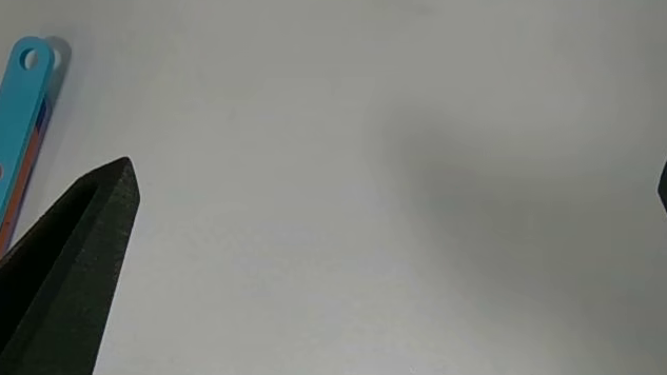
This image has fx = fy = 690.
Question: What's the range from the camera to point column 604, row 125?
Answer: It's roughly 9.4 inches from the lens.

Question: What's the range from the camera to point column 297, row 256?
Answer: It's roughly 10.3 inches from the lens.

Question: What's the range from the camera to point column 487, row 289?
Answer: It's roughly 9.5 inches from the lens.

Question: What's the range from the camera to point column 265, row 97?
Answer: It's roughly 10.8 inches from the lens.

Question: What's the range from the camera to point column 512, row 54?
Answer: It's roughly 9.8 inches from the lens.

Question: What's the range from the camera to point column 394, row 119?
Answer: It's roughly 10.2 inches from the lens.

